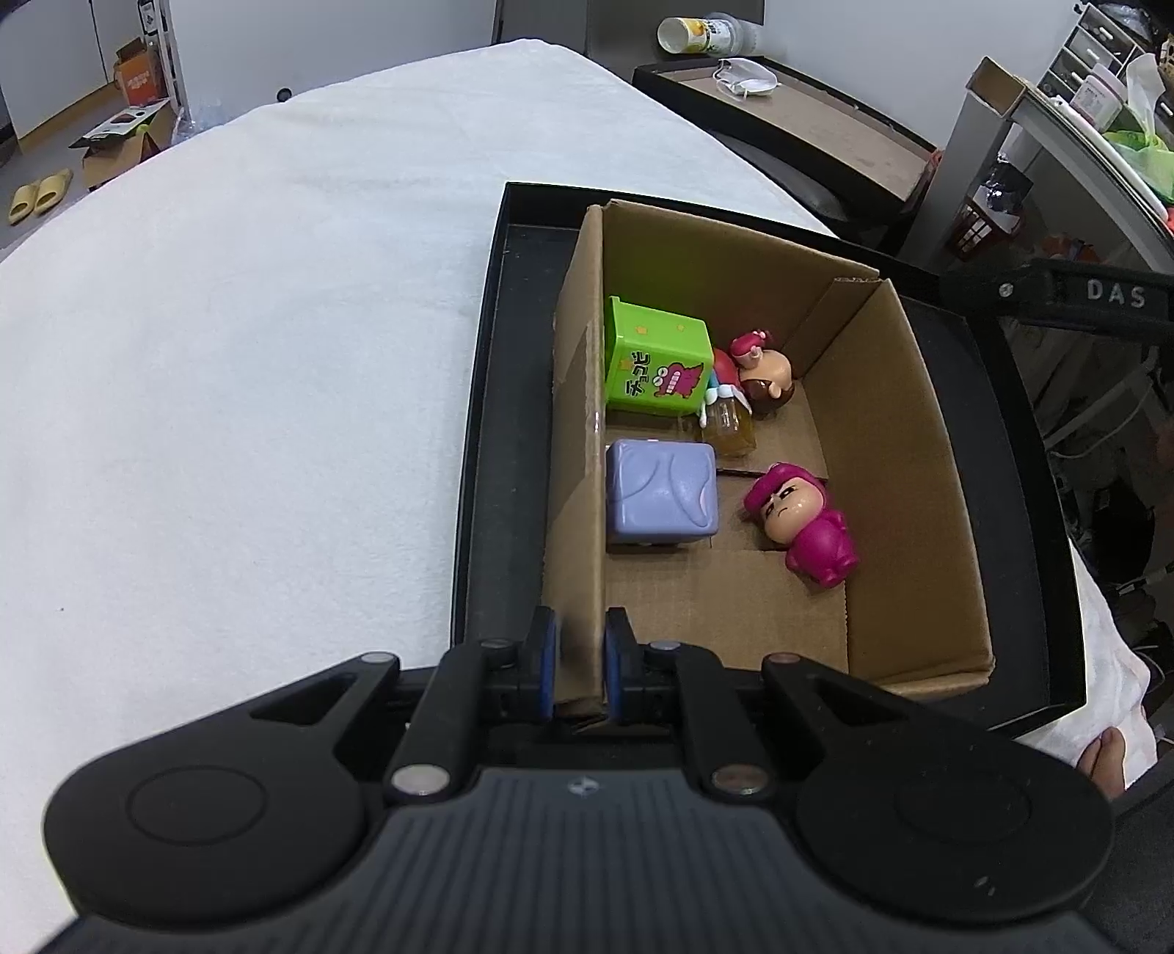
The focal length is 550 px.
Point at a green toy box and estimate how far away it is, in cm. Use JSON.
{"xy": [658, 356], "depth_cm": 23.5}
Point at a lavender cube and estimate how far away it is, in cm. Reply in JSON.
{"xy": [662, 485], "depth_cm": 21.4}
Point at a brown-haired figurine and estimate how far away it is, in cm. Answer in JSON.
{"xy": [764, 372], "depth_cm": 27.0}
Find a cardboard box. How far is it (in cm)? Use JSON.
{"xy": [862, 422], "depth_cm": 24.9}
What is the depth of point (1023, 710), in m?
0.254
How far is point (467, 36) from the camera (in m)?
1.174
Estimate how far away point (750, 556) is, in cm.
24.9
